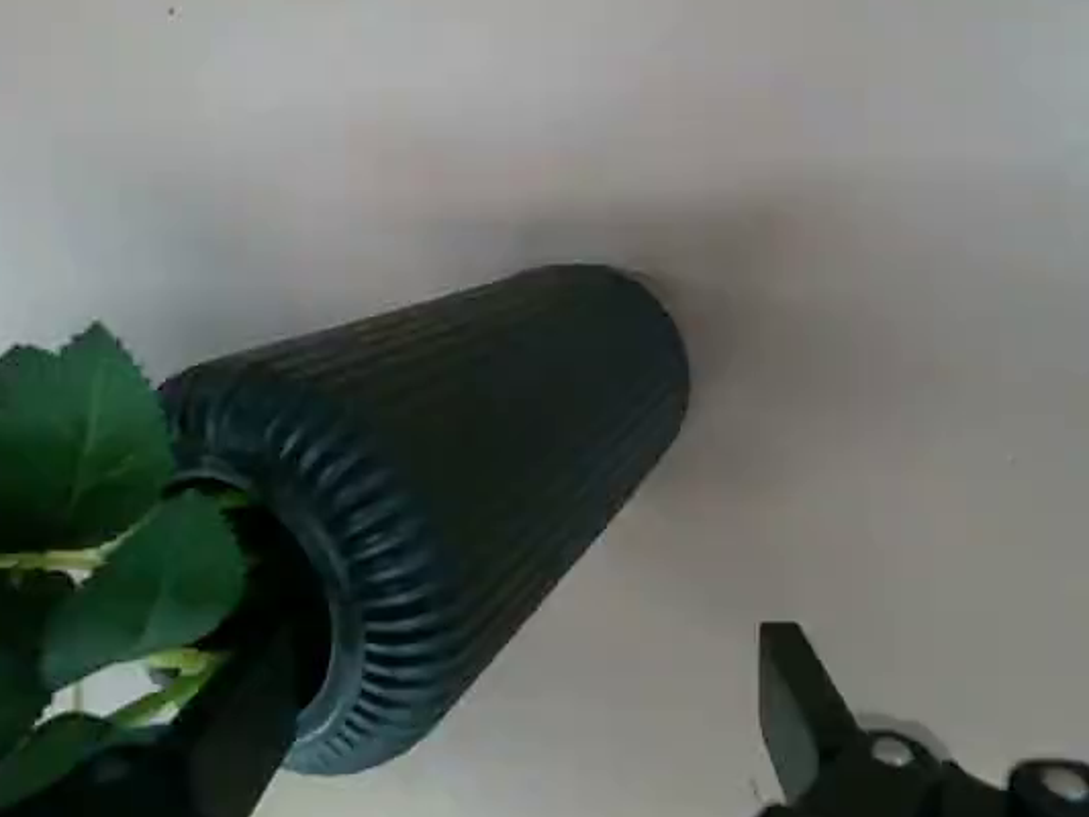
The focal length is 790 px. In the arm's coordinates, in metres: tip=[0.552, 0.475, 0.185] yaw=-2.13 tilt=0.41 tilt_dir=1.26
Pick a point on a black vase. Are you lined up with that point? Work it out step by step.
Black vase: at (444, 450)
Spot straight below the gripper: (727, 404)
Gap right in the picture ≈ -0.021 m
Gap up in the picture ≈ 0.033 m, ignoring height (the point only appears below the landing spot because of the viewpoint)
Picture right, in the arm's axes = (cos(yaw), sin(yaw)) = (cos(-2.13), sin(-2.13)) = (-0.531, -0.848)
Picture up, in the arm's axes = (-sin(yaw), cos(yaw)) = (0.848, -0.531)
Move = gap right × picture right + gap up × picture up = -0.021 × (-0.531, -0.848) + 0.033 × (0.848, -0.531) = (0.039, 0.000) m
Target = tip + move = (0.552, 0.475) + (0.039, 0.000) = (0.591, 0.475) m
Distance to move = √(0.039² + 0.000²) = 0.039 m
Lined up (within 0.02 m)? 0.039 ≥ 0.02, so no
